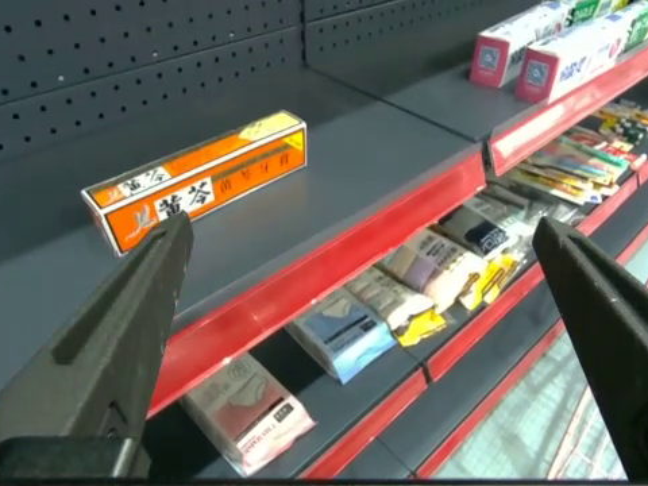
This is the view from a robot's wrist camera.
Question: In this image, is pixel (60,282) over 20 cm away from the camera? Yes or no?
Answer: yes

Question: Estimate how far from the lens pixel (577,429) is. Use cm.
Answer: Close to 114.8 cm.

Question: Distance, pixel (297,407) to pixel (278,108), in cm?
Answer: About 41.4 cm.

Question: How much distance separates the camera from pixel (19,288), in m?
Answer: Around 0.330 m.

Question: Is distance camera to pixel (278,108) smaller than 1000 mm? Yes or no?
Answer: yes

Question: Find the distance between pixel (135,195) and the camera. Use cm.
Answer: I'd estimate 32.6 cm.

